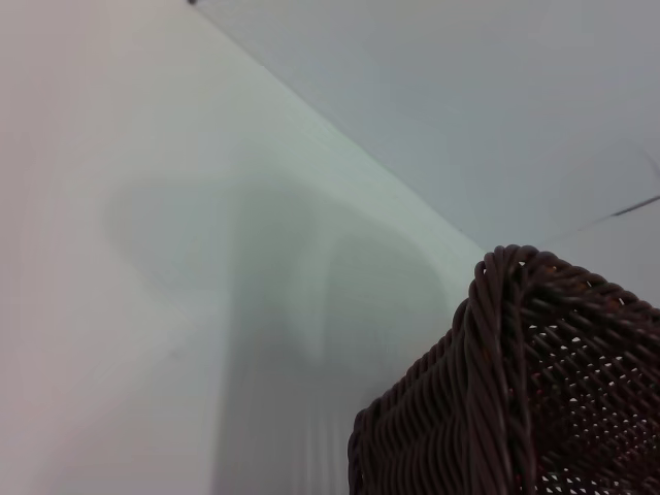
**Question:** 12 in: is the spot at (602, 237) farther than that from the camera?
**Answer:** yes

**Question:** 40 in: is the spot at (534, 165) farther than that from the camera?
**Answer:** no

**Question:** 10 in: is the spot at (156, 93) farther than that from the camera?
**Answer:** yes

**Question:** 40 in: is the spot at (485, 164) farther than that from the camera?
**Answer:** no

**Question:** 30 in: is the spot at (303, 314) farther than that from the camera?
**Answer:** no

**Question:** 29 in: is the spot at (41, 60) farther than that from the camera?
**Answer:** no

